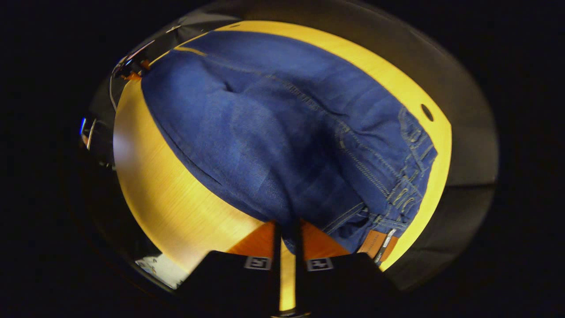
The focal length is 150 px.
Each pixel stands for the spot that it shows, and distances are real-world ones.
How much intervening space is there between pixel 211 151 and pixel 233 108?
0.063 metres

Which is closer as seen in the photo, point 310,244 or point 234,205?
point 310,244

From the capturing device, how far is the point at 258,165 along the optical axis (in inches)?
5.60

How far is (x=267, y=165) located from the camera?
143mm

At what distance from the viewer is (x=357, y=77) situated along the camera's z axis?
0.173 meters

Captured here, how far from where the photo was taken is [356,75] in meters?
0.174

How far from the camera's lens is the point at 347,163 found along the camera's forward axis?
0.481 feet

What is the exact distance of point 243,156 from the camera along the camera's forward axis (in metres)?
0.143

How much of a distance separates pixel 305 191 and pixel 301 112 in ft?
0.341

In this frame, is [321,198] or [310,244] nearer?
[310,244]

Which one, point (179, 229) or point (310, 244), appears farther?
point (179, 229)

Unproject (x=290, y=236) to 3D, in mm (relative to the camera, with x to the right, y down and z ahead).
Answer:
(8, 87, 130)

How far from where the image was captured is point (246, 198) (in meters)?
0.140

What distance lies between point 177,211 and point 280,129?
0.198 meters

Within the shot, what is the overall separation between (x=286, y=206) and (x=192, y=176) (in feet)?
0.423

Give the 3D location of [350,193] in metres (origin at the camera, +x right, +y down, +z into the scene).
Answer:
(0.075, 0.040, 0.143)

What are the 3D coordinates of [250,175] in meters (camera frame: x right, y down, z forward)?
(-0.034, 0.015, 0.141)

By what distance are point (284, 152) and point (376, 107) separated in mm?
160

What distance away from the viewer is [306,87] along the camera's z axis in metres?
0.168

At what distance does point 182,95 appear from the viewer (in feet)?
0.523
